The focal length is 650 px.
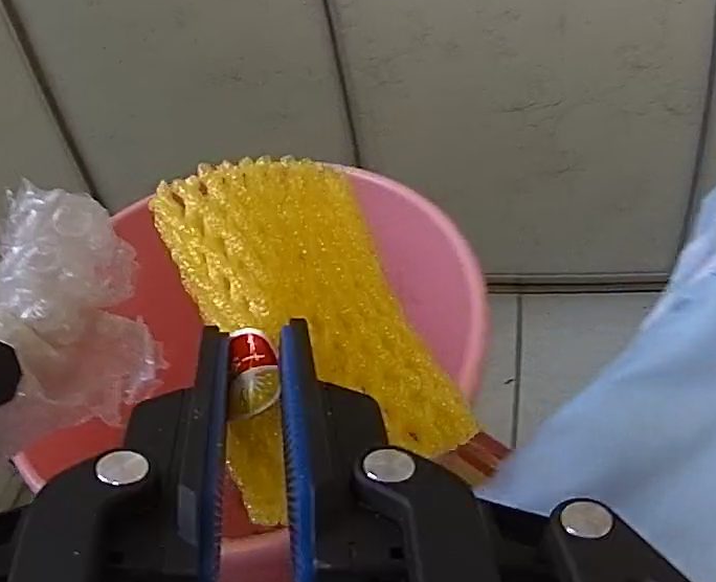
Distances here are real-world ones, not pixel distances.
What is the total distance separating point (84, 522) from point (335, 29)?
1.995 feet

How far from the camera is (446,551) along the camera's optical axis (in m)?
0.07

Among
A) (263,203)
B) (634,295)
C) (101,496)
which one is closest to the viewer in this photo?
(101,496)

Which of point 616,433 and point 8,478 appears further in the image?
point 8,478

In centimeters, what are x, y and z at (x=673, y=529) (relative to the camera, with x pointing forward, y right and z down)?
(19.6, 11.2, 8.6)

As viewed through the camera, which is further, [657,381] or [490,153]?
[490,153]

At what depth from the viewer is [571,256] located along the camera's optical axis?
2.573 ft

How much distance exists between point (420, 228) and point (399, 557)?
246mm

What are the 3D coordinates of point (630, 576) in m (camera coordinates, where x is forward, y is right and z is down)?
(0.068, 0.034, 0.035)

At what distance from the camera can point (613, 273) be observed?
0.79 m

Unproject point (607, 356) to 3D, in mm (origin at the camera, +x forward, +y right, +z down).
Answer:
(772, 315, 91)

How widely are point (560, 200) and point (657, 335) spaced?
51.0 centimetres

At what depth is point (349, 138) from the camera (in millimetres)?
703

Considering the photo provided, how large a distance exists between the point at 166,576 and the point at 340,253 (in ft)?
0.29

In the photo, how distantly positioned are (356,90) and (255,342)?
0.57 m

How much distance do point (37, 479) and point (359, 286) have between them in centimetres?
16.9

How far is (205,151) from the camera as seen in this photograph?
751 mm

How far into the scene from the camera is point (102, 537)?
0.07m

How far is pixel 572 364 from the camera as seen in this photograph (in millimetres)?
775

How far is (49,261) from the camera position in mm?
163

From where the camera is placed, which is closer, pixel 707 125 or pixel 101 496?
pixel 101 496

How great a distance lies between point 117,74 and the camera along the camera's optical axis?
682 millimetres

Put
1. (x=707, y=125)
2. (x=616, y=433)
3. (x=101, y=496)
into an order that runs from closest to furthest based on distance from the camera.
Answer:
(x=101, y=496) → (x=616, y=433) → (x=707, y=125)
